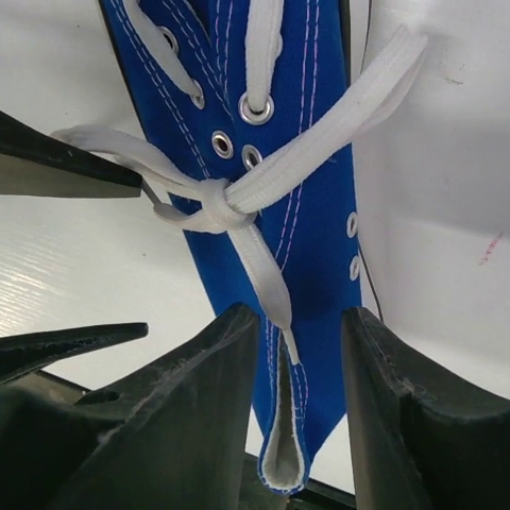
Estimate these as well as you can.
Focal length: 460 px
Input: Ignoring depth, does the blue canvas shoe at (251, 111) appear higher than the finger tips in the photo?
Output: yes
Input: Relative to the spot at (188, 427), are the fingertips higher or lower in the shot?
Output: higher
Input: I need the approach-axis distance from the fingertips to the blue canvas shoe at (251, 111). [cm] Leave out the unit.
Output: 2.9
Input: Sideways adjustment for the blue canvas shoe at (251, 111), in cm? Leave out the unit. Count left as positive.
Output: 1.3
